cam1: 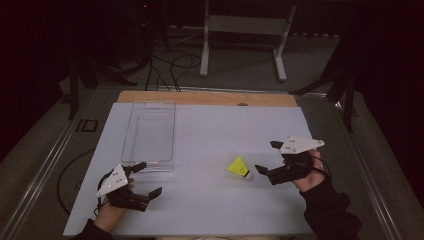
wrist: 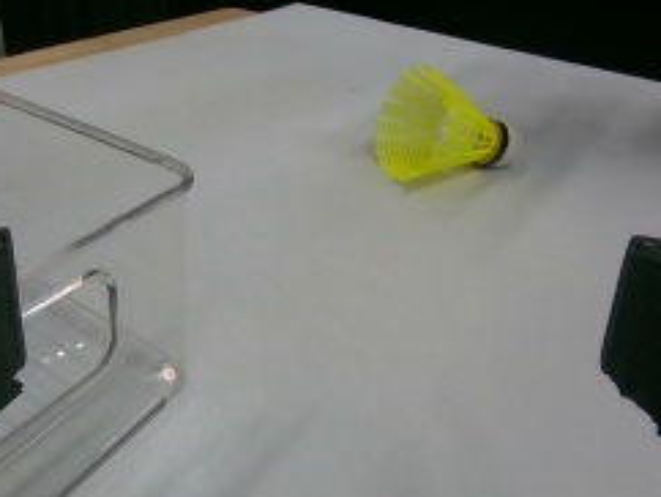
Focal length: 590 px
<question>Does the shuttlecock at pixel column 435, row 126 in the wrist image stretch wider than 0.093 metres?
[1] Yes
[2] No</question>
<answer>[2] No</answer>
